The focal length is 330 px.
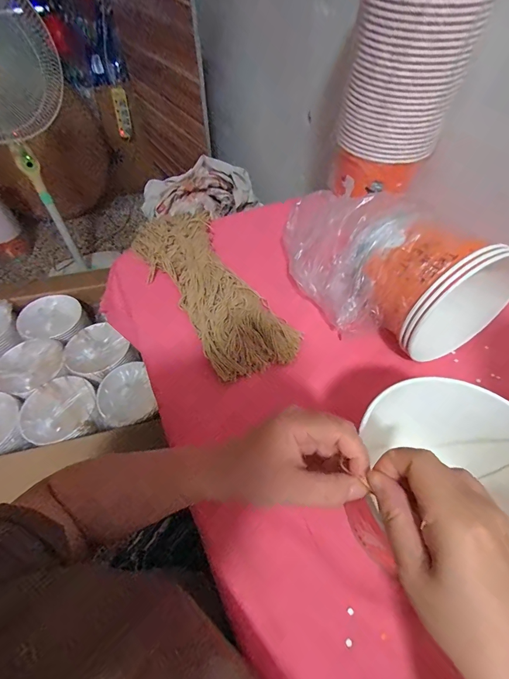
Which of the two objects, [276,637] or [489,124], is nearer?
[276,637]

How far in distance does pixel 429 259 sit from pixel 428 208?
0.19 m

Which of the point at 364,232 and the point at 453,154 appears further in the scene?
the point at 453,154

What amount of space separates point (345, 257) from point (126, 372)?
1.998 feet

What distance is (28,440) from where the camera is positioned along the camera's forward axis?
74.3 cm

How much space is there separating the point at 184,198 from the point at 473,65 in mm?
935

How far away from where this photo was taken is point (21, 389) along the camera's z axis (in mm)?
813

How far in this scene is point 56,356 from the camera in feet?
2.81

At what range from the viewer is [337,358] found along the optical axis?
0.48 metres

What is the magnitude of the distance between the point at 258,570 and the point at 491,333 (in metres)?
0.43

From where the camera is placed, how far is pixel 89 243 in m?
2.20

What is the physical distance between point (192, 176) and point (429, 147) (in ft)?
2.64

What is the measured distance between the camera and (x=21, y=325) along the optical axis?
0.94 metres

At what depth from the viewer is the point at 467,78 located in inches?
18.28

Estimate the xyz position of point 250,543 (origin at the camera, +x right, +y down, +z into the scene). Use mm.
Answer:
(-5, 215, 345)

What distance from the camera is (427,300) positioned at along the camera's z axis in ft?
1.22

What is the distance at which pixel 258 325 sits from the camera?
0.46 m

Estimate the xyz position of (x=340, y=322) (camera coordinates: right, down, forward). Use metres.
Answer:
(0.120, -0.023, 0.458)

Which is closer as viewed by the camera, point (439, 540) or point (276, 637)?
point (439, 540)

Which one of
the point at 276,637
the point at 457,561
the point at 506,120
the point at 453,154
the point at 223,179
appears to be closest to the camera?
the point at 457,561

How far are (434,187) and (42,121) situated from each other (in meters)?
1.32

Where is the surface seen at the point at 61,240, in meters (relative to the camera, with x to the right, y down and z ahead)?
(-1.240, -0.638, 2.101)

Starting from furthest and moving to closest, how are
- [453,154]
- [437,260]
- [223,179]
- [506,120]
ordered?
[223,179] > [453,154] > [506,120] > [437,260]
